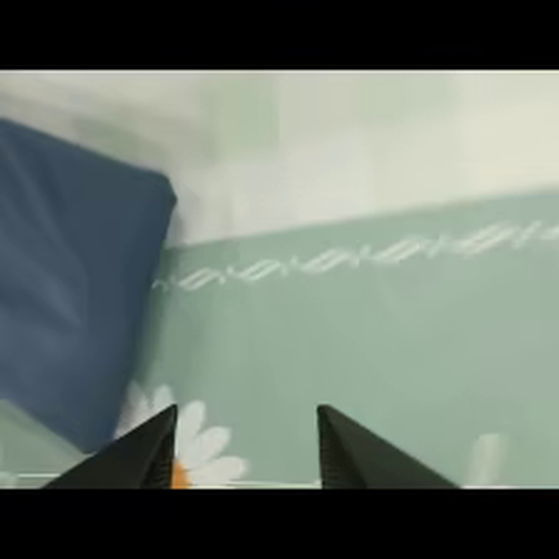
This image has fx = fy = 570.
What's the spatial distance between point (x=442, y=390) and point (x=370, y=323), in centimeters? 4.7 centimeters
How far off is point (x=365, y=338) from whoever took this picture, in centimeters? 29.2 centimeters
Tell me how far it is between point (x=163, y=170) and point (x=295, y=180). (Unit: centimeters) 7.8 centimeters
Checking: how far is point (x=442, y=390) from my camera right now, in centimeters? 27.7 centimeters
